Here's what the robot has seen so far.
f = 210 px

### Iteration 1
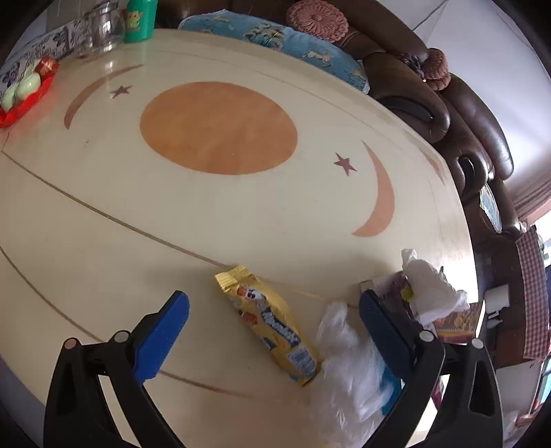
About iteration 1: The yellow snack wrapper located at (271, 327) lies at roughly 14 cm from the camera.

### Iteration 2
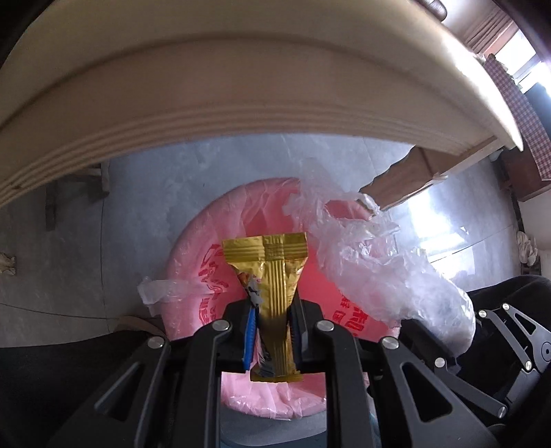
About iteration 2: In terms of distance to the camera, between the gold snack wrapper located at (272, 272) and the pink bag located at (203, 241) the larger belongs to the pink bag.
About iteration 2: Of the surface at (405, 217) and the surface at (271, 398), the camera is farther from the surface at (405, 217).
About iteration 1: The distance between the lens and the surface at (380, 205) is 27 cm.
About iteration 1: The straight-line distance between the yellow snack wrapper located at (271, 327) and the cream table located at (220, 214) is 11 cm.
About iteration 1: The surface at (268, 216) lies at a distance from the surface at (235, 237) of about 4 cm.
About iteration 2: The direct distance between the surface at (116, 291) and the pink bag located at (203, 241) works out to 36 cm.
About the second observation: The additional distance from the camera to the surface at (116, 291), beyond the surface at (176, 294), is 21 cm.
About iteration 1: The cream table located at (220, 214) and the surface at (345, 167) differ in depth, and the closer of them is the cream table located at (220, 214).
